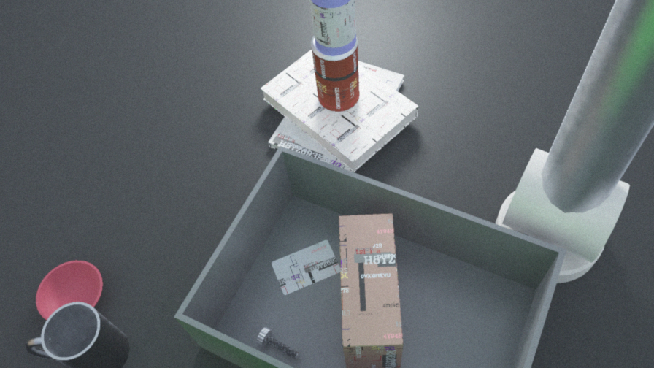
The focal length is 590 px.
Question: Give me the depth of the bolt at (274,342).
A: 0.759 m
B: 1.562 m
Answer: A: 0.759 m

Question: Estimate depth: the can at (336,79).
A: 1.925 m
B: 0.564 m
C: 0.849 m
D: 1.279 m
Answer: C: 0.849 m

Question: Let me know the depth of the box at (369,292).
A: 0.691 m
B: 1.260 m
Answer: A: 0.691 m

Question: depth check: the bowl at (68,287) vs the spot at (579,158), which is farther
A: the spot at (579,158)
B: the bowl at (68,287)
Answer: B: the bowl at (68,287)

Question: Tell me the distance from the viewpoint to the spot at (342,92).
A: 0.875 m
B: 0.211 m
C: 0.430 m
D: 1.781 m
Answer: A: 0.875 m

Question: Camera-to-spot at (114,280) range?
A: 1.211 m
B: 0.842 m
C: 0.585 m
D: 0.406 m
Answer: B: 0.842 m

Question: What's the as-the-crow-flies distance from the can at (336,79) to the box at (369,292)?
A: 0.320 m
B: 0.088 m
C: 0.612 m
D: 0.168 m
Answer: A: 0.320 m

Question: Which of the spot at (109,293) and the spot at (553,199) is the camera farther from?
A: the spot at (109,293)
B: the spot at (553,199)
Answer: A: the spot at (109,293)

